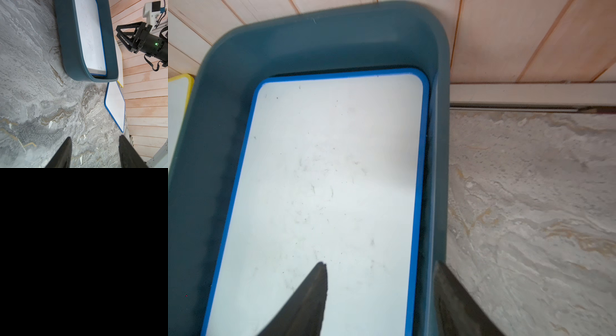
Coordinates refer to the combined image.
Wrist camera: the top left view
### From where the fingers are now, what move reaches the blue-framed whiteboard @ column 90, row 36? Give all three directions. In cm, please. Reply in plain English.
Approximately 1.8 cm left, 8.5 cm up and 28.2 cm forward.

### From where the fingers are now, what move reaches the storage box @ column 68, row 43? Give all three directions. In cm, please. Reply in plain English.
Approximately 5.4 cm left, 7.4 cm up and 14.1 cm forward.

